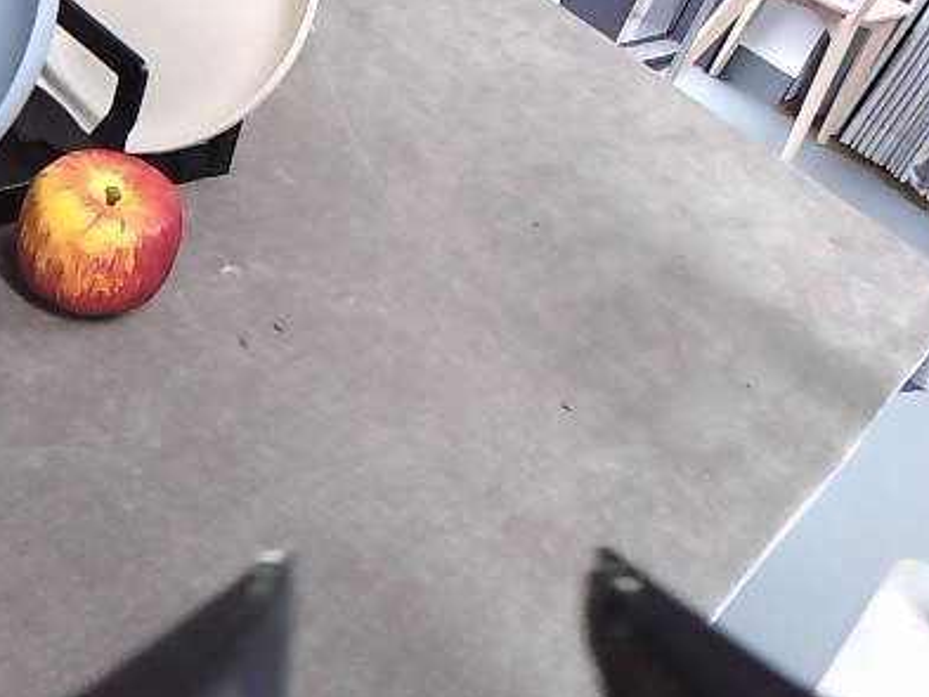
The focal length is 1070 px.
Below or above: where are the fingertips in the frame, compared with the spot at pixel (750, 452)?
Below.
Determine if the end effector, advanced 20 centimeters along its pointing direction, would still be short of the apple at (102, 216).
Yes.
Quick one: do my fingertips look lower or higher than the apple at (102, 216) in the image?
Lower.
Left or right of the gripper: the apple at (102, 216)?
Left.
